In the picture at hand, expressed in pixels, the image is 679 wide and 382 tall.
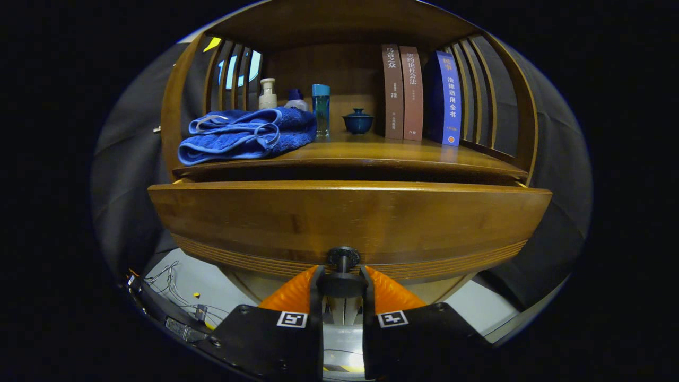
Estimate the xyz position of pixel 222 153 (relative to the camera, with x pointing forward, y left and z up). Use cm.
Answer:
(15.4, 13.7, 5.8)

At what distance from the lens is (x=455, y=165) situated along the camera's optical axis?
5.70 inches

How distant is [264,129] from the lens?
0.152 m

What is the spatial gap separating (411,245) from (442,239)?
2.9 cm

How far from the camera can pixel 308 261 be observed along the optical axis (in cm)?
14.4

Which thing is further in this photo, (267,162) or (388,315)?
(267,162)

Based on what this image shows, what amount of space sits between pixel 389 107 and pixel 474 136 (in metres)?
0.191

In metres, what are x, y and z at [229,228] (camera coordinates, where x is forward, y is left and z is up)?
(0.132, 0.104, -0.032)

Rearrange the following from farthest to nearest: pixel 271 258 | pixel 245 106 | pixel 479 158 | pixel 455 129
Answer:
pixel 245 106 → pixel 455 129 → pixel 479 158 → pixel 271 258

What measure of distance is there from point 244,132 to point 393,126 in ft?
0.862

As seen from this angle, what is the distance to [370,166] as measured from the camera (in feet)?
0.491

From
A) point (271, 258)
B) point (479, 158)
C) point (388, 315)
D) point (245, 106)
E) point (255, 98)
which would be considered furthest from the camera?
point (255, 98)

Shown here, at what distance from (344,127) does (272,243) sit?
0.419 meters

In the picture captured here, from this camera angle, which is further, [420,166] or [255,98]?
[255,98]

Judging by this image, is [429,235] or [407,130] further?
[407,130]

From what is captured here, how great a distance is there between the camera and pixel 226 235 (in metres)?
0.138

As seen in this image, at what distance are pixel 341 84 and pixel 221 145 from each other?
393 mm

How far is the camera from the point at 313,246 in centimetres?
13.6

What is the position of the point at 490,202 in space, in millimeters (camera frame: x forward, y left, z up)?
(110, -127, -4)

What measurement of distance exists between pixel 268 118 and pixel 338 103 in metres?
0.315

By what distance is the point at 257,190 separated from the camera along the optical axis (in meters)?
0.112

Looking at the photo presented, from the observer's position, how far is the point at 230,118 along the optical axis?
202 millimetres

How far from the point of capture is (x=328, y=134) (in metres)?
0.370
